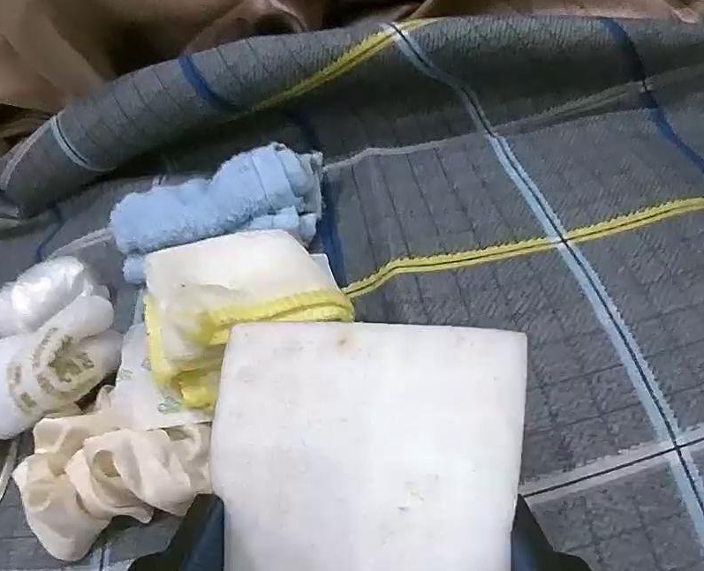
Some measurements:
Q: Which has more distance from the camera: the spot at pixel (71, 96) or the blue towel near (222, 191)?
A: The spot at pixel (71, 96)
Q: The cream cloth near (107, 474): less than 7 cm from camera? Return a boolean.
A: False
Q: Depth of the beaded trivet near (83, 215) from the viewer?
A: Not found
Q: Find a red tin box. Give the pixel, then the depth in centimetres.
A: Not visible
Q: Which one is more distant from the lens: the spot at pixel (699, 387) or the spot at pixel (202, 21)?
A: The spot at pixel (202, 21)
